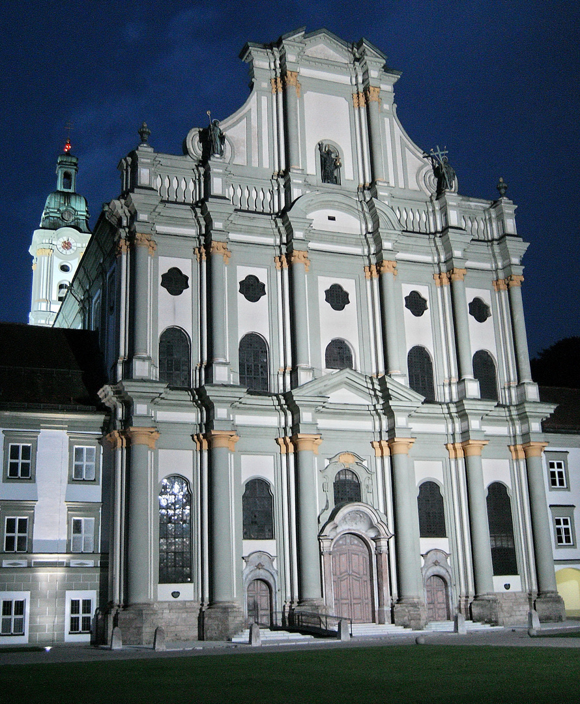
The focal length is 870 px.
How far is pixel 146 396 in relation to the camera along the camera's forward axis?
99.0 ft

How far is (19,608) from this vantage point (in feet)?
97.2

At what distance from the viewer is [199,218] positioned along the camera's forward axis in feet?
110

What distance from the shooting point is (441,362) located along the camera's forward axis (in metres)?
36.0

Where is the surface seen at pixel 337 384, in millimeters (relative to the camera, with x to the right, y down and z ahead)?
(1836, 1262, 33250)

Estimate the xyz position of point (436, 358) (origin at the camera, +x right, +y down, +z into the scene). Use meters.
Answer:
(6.11, 0.26, 36.03)

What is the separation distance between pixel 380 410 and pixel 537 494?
741cm

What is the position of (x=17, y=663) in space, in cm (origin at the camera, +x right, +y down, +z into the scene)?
(-657, 753, 2095)

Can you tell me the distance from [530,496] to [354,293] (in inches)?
431

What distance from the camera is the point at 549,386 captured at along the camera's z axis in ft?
144

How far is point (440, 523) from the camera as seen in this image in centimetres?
3422

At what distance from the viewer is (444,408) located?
34969 mm

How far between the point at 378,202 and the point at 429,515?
12.8 m

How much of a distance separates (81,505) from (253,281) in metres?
10.7

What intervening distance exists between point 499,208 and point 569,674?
26.6 meters

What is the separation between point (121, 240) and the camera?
32.6 meters

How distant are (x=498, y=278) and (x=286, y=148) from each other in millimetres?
10808

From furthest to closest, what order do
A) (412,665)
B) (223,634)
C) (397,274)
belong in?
(397,274) → (223,634) → (412,665)

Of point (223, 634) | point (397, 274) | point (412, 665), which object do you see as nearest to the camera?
point (412, 665)

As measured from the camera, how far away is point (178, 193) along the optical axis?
34031mm

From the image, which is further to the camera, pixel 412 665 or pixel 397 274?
pixel 397 274

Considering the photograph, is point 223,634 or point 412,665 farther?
point 223,634

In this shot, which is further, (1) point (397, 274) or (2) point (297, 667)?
(1) point (397, 274)
